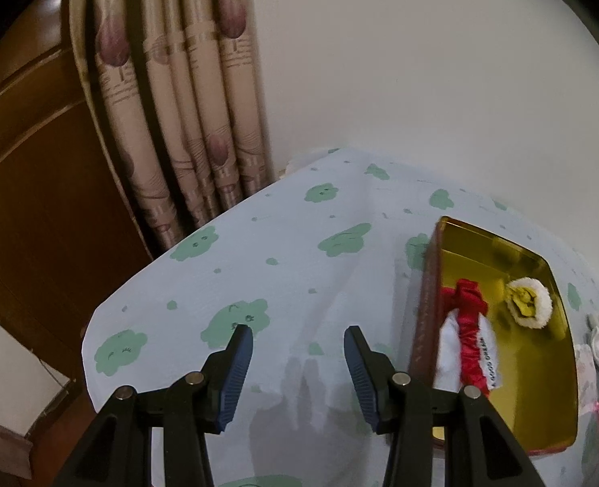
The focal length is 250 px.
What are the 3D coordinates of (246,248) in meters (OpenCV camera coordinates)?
(-0.060, 0.005, 0.274)

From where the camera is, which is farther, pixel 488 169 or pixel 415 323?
pixel 488 169

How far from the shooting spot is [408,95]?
0.373m

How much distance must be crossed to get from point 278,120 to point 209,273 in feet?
1.680

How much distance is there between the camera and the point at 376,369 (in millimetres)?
78

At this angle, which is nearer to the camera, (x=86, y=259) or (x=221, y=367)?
(x=221, y=367)

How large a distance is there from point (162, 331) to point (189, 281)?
0.062m

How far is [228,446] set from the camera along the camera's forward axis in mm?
119

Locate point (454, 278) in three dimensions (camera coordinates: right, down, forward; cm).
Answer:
(17.6, 3.6, 23.9)

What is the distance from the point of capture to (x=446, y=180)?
411 millimetres

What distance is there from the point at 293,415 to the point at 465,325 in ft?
0.482

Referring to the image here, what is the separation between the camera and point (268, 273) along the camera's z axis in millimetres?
246

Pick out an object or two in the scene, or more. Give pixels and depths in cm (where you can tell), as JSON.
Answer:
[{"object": "wooden door", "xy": [40, 187]}, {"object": "tin", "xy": [426, 309], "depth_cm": 18.2}]

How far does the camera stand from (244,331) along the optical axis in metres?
0.105

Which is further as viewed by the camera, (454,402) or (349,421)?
(349,421)

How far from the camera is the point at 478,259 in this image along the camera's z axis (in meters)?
0.250

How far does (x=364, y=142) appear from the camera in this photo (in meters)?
0.496

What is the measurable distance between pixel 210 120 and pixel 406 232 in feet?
1.678
